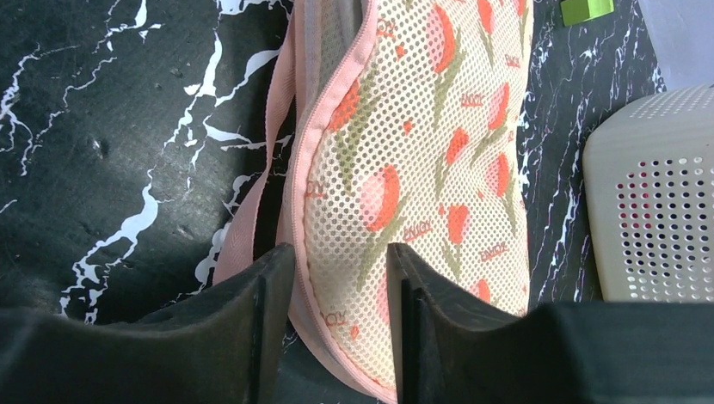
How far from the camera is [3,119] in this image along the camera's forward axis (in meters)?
0.124

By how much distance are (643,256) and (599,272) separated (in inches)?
2.12

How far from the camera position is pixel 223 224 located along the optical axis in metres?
0.168

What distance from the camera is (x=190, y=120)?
0.527 ft

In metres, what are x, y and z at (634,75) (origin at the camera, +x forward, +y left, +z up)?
(0.527, -0.397, 0.181)

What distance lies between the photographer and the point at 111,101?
5.63 inches

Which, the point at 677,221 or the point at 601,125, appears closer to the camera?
the point at 677,221

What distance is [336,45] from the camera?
0.152 metres

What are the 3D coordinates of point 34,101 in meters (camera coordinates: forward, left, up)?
(0.129, 0.112, 0.035)

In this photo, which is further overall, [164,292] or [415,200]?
[415,200]

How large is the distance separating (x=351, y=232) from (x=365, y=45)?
7.4 cm

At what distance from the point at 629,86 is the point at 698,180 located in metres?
0.250

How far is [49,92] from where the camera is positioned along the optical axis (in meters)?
0.132

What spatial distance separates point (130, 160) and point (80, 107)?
0.024 metres

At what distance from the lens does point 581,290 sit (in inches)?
15.87

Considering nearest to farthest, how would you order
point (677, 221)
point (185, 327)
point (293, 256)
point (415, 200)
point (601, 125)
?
point (185, 327)
point (293, 256)
point (415, 200)
point (677, 221)
point (601, 125)

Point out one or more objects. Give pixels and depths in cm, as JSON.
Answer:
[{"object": "bag", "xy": [425, 169], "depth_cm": 18.1}]

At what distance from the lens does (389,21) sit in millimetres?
148
